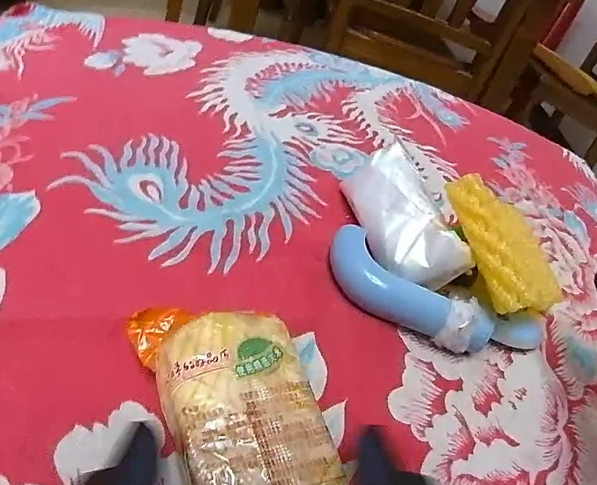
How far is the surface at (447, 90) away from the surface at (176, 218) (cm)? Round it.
95
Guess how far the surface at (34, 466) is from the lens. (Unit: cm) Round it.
10
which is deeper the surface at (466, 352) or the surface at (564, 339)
surface at (564, 339)
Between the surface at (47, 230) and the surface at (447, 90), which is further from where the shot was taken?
surface at (447, 90)
